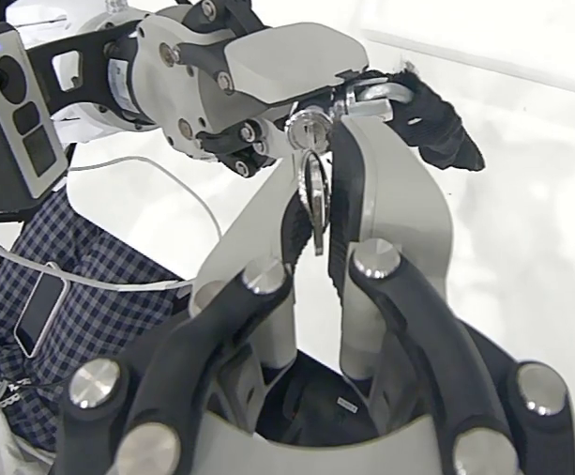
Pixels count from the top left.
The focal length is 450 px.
What is the distance between the spot at [52, 296] and the spot at [372, 316], measured point to point?
(A) 122.8 centimeters
(B) 59.9 centimeters
(C) 85.8 centimeters
=> C
Compared with the spot at [193, 213], is the spot at [178, 40] farther from the camera?
(A) No
(B) Yes
=> A
Where along the depth axis is the spot at [52, 296], counting from the camera?
(A) 57.9 centimeters
(B) 82.9 centimeters
(C) 118.6 centimeters
=> B
